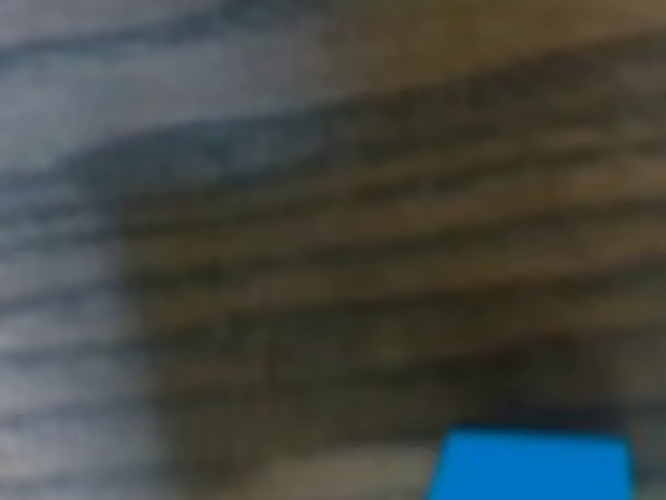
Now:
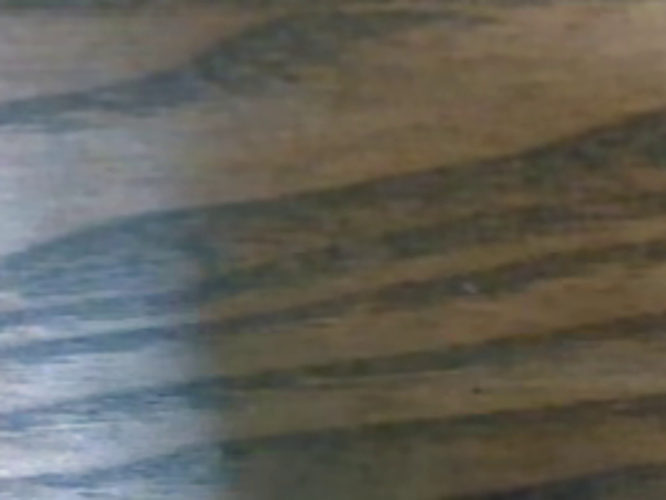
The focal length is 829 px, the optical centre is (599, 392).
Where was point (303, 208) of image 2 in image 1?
[299, 122]
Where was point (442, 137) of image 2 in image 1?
[405, 67]
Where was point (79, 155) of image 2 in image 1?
[126, 78]
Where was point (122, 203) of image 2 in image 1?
[158, 117]
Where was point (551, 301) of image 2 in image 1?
[489, 198]
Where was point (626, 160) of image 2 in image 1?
[544, 86]
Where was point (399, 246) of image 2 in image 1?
[372, 153]
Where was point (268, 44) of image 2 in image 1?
out of view
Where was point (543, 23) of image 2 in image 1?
out of view
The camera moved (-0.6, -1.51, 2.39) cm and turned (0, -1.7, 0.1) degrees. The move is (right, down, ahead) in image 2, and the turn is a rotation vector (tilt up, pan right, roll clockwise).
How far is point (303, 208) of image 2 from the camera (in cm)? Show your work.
In image 1: (299, 122)
Lens distortion: small
Without the rotation = (299, 122) rotated by (0, 1.7, -0.1) degrees = (326, 125)
Parallax in y = 125 − 208 = -83 px
Pixels from centre = 125 − 392 = -267 px
Depth = (focal length × move down − pixels from centre × move ahead) ÷ parallax = (829 × (-1.51) − (-267) × 2.39) ÷ (-83) = (-1251.79 − (-638.13)) ÷ (-83) = -613.66 ÷ (-83) = 7.4 cm
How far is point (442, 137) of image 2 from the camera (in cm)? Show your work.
In image 1: (405, 67)
Lens distortion: small
Without the rotation = (405, 67) rotated by (0, 1.7, -0.1) degrees = (430, 69)
Parallax in y = 69 − 137 = -68 px
Pixels from centre = 69 − 392 = -323 px
Depth = (focal length × move down − pixels from centre × move ahead) ÷ parallax = (829 × (-1.51) − (-323) × 2.39) ÷ (-68) = (-1251.79 − (-771.97)) ÷ (-68) = -479.82 ÷ (-68) = 7.1 cm
